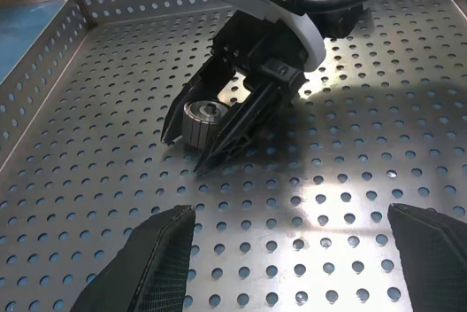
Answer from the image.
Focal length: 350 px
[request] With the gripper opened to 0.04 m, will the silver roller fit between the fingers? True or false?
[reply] true
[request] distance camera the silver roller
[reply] Depth: 0.231 m.
